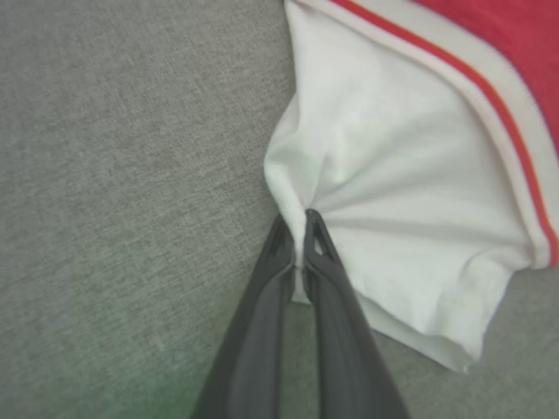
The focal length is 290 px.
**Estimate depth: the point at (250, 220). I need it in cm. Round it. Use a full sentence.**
The estimated depth of the point at (250, 220) from the camera is 10 centimeters.

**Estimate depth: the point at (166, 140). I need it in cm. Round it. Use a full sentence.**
The estimated depth of the point at (166, 140) from the camera is 10 centimeters.

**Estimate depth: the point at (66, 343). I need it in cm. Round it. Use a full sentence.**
The estimated depth of the point at (66, 343) from the camera is 8 centimeters.

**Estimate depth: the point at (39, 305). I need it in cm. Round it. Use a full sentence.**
The estimated depth of the point at (39, 305) from the camera is 9 centimeters.

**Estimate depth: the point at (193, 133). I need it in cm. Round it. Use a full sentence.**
The estimated depth of the point at (193, 133) from the camera is 10 centimeters.

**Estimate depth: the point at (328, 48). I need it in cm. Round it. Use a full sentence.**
The estimated depth of the point at (328, 48) from the camera is 11 centimeters.

